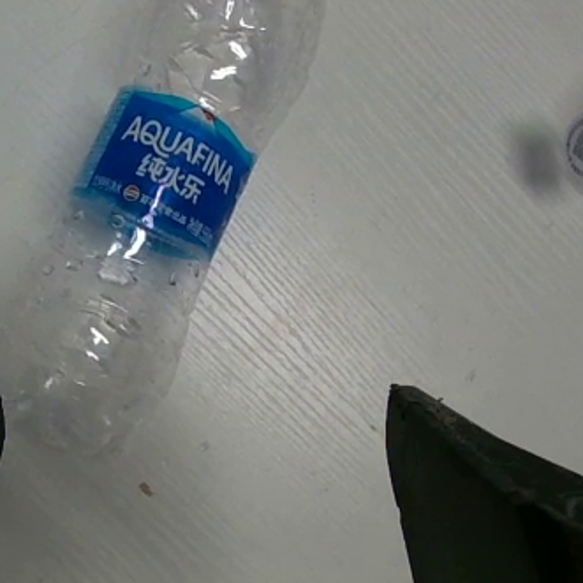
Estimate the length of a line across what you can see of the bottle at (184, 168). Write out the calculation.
Physical span ~ 5.2 cm
Opposite edges: (101, 130), (240, 194)
Span in pixels = sqrt((240 - 101)**2 + (194 - 130)**2) = 153 px
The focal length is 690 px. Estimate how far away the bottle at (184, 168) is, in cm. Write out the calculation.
Distance from the camera = focal length * physical span / span in pixels = 690 * 5.2 / 153 = 23.5 cm
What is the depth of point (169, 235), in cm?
23.0
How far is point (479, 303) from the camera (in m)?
0.313
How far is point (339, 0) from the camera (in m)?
0.300
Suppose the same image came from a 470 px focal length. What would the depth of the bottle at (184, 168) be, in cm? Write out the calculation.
Distance from the camera = focal length * physical span / span in pixels = 470 * 5.2 / 153 = 16.0 cm
